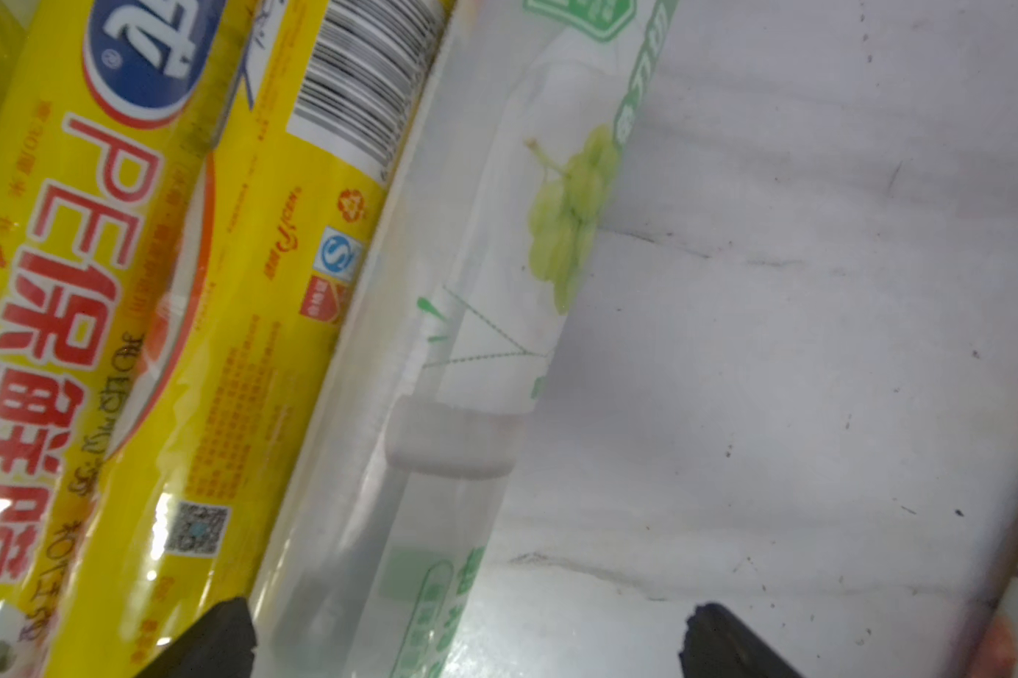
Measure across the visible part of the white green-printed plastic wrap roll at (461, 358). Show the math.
Actual size ≈ 4.2 cm
Opposite edges: (349, 319), (540, 386)
Size in the image = √((540 - 349)² + (386 - 319)²) = 202 px
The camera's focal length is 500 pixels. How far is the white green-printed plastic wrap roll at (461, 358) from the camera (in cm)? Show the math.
Depth = focal length × actual size / size in the image = 500 × 4.2 / 202 = 10.4 cm
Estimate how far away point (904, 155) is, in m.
0.147
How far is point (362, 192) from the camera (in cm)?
10.6
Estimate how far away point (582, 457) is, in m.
0.145
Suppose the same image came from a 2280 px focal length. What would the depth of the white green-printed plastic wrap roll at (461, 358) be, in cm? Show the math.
Depth = focal length × actual size / size in the image = 2280 × 4.2 / 202 = 47.4 cm
